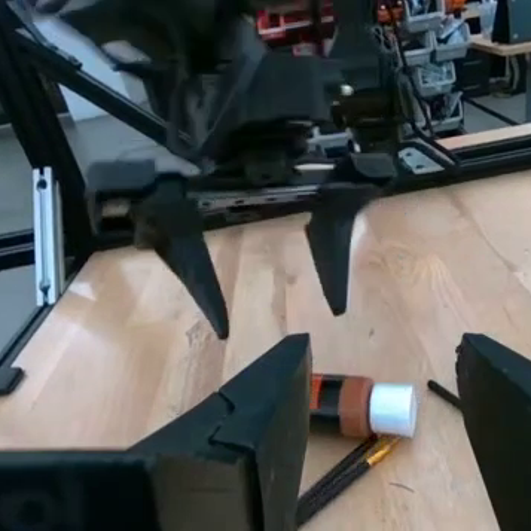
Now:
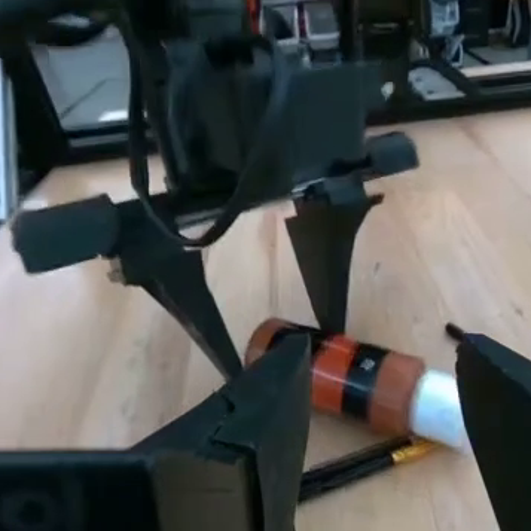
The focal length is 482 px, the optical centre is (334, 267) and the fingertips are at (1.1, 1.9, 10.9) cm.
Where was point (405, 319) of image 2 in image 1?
[394, 377]
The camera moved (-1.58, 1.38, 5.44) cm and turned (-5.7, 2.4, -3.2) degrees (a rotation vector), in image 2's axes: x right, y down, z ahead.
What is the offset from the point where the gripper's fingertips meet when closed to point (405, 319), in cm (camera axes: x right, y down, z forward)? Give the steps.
Match in image 1: (394, 377)
Lens distortion: small
Corrected for the turn = (394, 377) rotated by (5.7, -2.4, 3.2) degrees = (368, 330)
Disparity in x = 368 - 405 = -37 px
Pixels from centre = 368 - 334 = 34 px
Depth = (focal length · move right - pixels from centre · move ahead) / disparity = (482 · (-1.58) - 34 · 5.44) / (-37) = (-761.56 - 184.96) / (-37) = -946.52 / (-37) = 25.6 cm
Right of the camera = (x - centre x) · depth / focal length = (405 - 334) · 25.6 / 482 = 3.8 cm
Down from the camera = (y - centre y) · depth / focal length = (319 - 267) · 25.6 / 482 = 2.8 cm
Offset = (right, down, depth) - fingertips = (3.8, 2.8, 25.6) - (1.1, 1.9, 10.9) = (2.7, 0.9, 14.7) cm
Between the fingers? no
